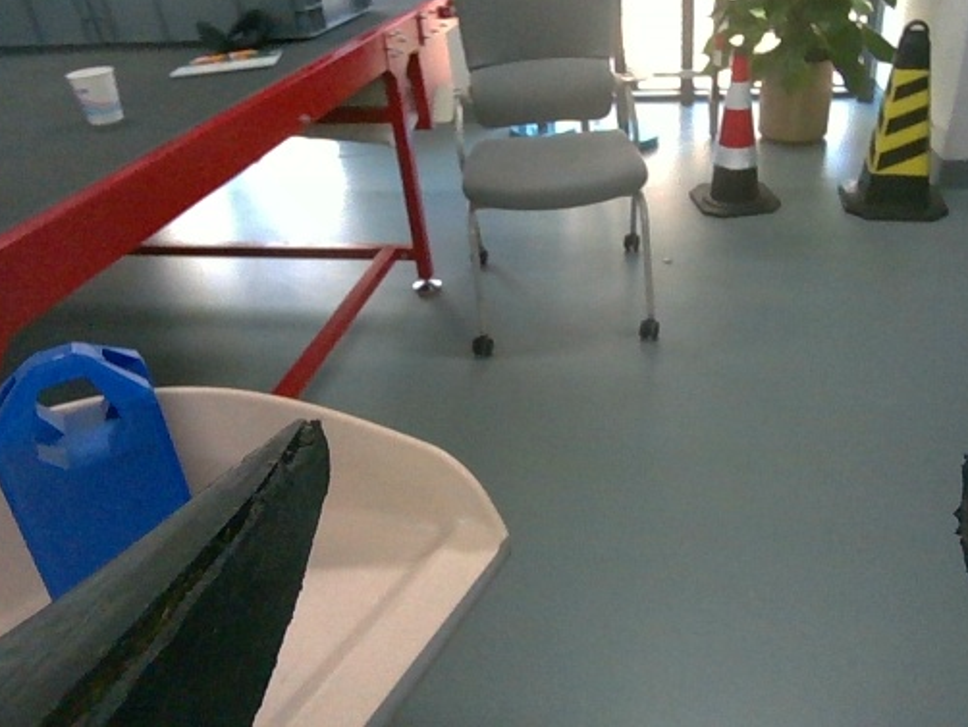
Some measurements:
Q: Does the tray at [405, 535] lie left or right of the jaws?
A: left
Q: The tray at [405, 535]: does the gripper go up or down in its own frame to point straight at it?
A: down
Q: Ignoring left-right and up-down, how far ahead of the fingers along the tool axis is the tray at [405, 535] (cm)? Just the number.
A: 11.5
